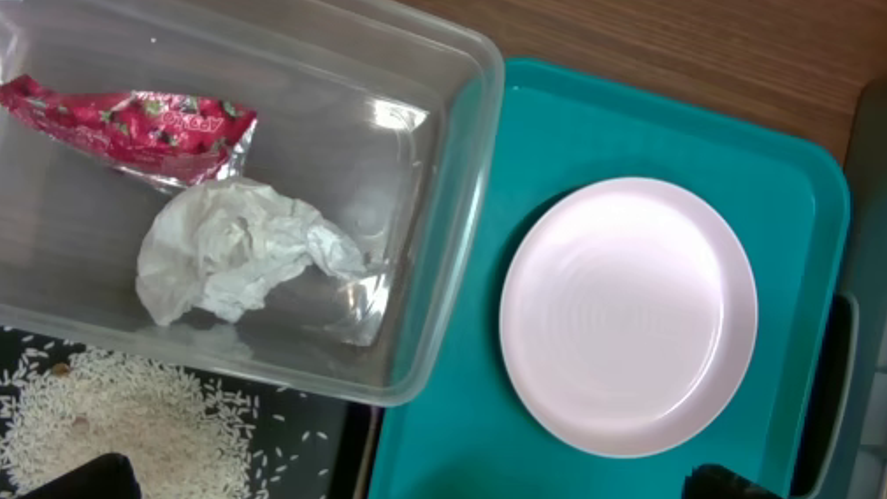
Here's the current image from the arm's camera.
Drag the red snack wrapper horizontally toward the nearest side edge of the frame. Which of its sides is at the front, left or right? left
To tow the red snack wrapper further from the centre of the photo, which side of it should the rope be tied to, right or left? left
